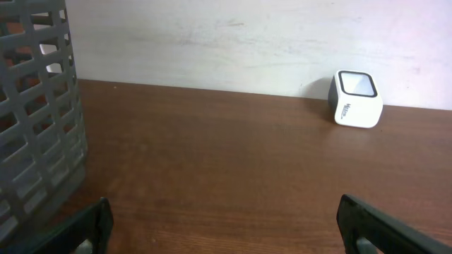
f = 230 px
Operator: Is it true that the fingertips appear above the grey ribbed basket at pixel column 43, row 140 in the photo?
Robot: No.
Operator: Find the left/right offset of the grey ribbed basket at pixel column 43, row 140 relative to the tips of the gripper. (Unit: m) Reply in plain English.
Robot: The lateral move that lines the hand up with the grey ribbed basket at pixel column 43, row 140 is 0.184 m to the left.
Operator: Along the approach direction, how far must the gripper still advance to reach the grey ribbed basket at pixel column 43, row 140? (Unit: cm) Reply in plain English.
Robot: The remaining forward travel before the fingers are even with the grey ribbed basket at pixel column 43, row 140 is 12.8 cm.
